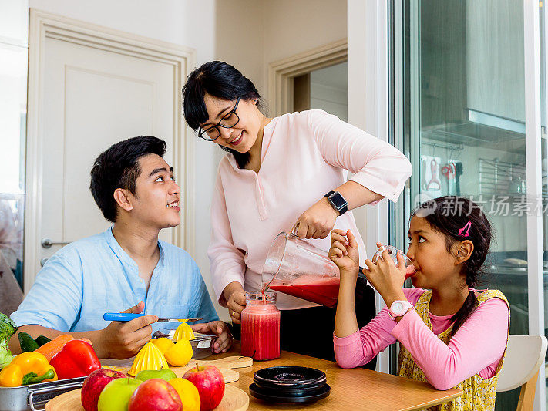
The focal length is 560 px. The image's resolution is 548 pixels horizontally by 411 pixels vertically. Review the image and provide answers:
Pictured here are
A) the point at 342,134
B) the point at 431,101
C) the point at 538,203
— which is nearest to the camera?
the point at 342,134

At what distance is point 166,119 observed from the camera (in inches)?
142

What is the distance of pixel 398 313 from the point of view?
129cm

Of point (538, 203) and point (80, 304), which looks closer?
point (80, 304)

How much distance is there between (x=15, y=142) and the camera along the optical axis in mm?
2868

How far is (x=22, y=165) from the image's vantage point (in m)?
2.88

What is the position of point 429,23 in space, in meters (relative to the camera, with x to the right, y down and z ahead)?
(0.72, -0.85, 2.60)

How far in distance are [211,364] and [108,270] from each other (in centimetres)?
58

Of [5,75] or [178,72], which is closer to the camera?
[5,75]

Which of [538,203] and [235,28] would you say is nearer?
[538,203]

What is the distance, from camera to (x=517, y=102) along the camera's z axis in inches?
89.0

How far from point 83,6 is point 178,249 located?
6.33 feet

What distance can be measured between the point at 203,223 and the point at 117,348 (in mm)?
2341

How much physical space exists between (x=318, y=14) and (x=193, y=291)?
7.66 ft

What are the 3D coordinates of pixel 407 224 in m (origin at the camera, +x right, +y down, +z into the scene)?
(0.63, 0.09, 2.64)

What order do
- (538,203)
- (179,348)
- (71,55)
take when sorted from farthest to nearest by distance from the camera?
1. (71,55)
2. (538,203)
3. (179,348)

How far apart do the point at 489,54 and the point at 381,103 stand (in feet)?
1.78

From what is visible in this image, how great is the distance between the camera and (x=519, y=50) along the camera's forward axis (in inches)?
89.0

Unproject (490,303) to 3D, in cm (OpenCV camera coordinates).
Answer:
(52, 23, 133)

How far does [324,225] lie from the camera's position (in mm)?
1402

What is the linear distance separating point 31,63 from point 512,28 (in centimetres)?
238

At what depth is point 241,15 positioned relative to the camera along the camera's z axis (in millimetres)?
3894

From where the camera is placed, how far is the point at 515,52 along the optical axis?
7.46 ft
